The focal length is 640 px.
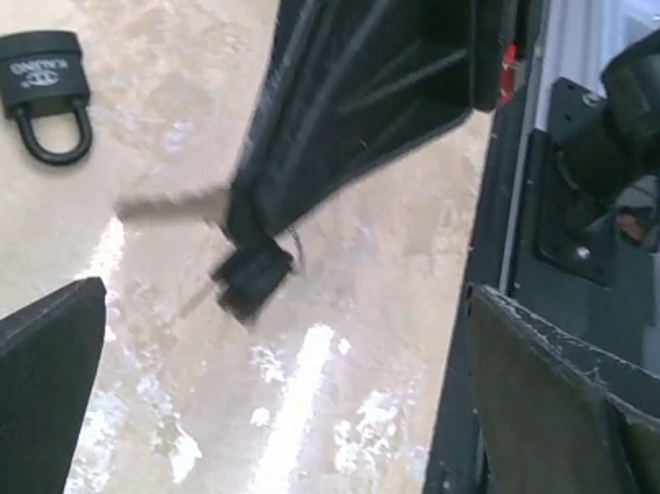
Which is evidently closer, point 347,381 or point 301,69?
point 301,69

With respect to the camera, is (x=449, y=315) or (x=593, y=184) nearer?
(x=449, y=315)

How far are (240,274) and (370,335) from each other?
240mm

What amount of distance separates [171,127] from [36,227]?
4.40 inches

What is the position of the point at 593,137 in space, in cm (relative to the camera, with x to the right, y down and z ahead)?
(20.5, -8.6, 49.5)

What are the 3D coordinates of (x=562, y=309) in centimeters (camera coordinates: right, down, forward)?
(17.2, 4.6, 48.1)

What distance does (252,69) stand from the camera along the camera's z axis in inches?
18.70

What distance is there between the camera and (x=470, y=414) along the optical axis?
42.6 cm

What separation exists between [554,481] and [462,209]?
0.409 m

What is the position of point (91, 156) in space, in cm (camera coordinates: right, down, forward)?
(-15.2, -5.7, 39.9)

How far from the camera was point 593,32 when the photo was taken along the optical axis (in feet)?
2.134

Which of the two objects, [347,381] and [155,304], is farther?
[347,381]

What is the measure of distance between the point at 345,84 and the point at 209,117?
0.294 m

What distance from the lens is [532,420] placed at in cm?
10.6

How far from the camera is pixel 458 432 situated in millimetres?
418

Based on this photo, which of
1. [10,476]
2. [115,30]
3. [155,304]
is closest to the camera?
[10,476]

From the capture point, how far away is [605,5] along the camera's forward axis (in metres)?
0.679

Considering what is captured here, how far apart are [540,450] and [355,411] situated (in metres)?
0.305

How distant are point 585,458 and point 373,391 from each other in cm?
32.8

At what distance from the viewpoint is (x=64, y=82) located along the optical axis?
38.4cm

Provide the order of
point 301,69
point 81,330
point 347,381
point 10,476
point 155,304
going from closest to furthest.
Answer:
point 10,476
point 81,330
point 301,69
point 155,304
point 347,381

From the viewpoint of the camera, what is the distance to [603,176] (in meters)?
0.500

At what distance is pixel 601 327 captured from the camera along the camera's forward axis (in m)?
0.487
